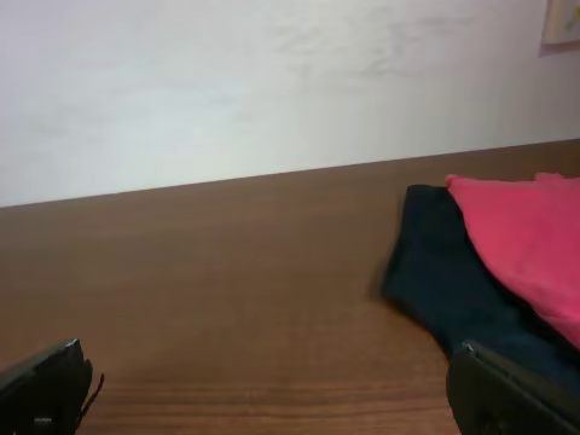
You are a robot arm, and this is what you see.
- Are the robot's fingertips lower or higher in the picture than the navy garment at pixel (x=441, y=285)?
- lower
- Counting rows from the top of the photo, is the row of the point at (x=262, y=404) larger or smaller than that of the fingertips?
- larger
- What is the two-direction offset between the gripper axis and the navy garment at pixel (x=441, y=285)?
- 14.7 centimetres to the right; 12.0 centimetres down
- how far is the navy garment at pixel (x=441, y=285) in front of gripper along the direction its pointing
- 20.6 centimetres
